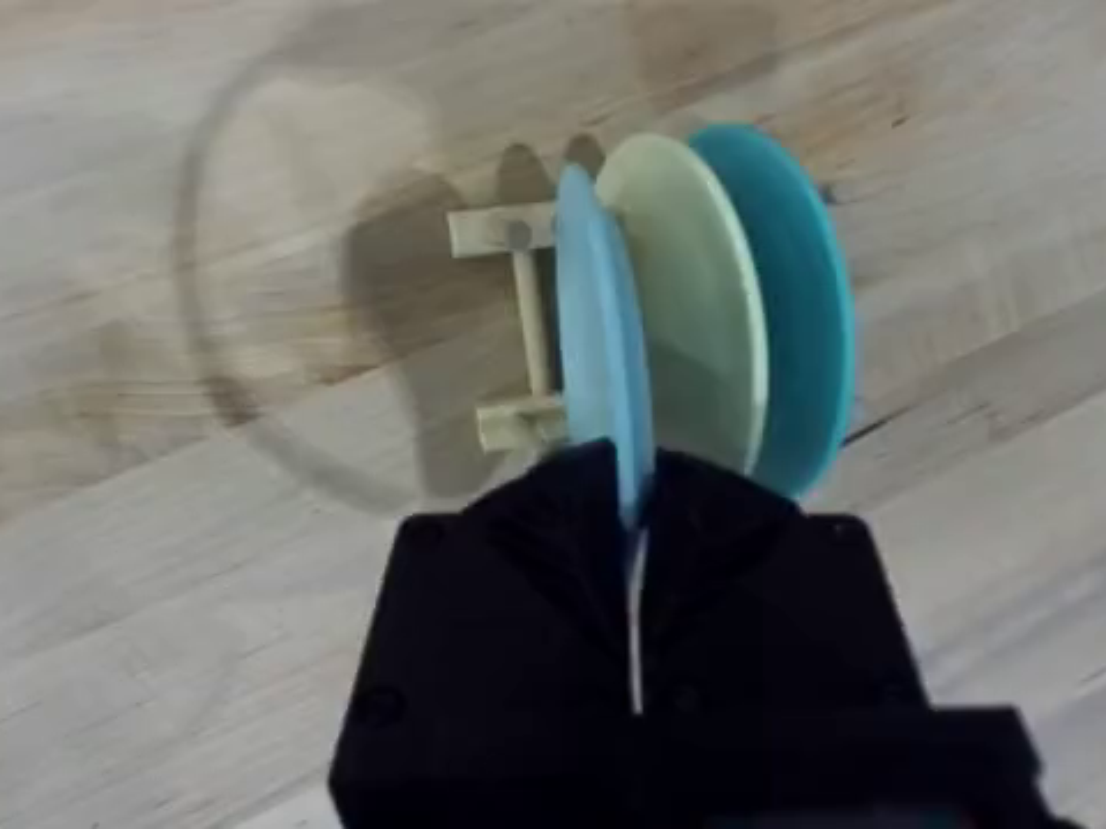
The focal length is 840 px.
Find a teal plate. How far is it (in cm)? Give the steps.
Location: (793, 284)
Edges: (754, 129), (819, 477)
Size in pixels = sqrt((819 - 754)**2 + (477 - 129)**2) = 354 px
Real size ~ 9.6 cm
Depth = focal length * real size / size in pixels = 840 * 9.6 / 354 = 22.8 cm
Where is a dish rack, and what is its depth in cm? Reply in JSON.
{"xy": [496, 231], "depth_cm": 28.6}
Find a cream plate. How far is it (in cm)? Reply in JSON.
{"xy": [690, 295], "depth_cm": 22.0}
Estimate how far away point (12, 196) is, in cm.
25.8
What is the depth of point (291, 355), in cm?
28.7
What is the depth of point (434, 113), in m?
0.286
